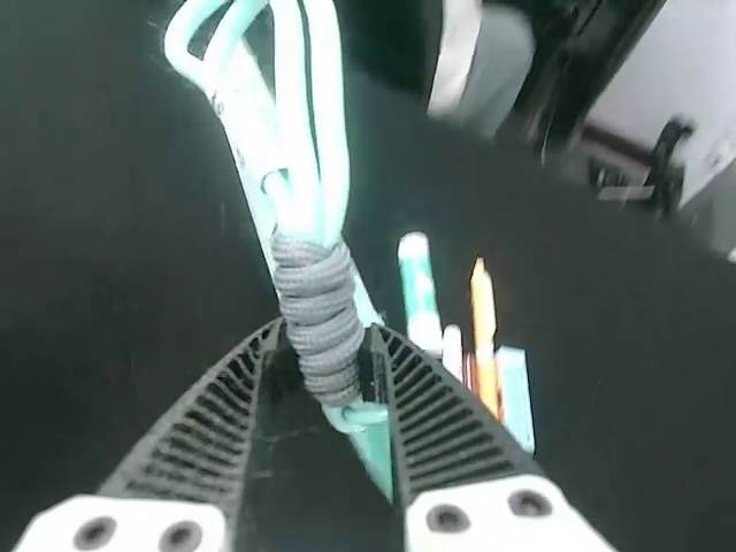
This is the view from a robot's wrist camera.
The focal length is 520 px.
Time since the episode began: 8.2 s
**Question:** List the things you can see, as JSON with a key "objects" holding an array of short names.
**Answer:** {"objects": ["gripper fingers", "pale teal cord bundle with grey wrapping", "teal and white stick-shaped item", "orange pen or pencil", "small white-tipped item", "pale blue flat item", "dark tabletop"]}

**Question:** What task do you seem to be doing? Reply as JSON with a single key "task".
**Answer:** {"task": "picking up or moving a bundled cord"}

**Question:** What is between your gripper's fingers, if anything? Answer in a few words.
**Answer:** A cord bundle with grey wrapping

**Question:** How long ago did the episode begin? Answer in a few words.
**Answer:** 8.2 seconds ago

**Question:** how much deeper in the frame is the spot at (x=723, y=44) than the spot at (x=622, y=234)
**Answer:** 69.6 cm

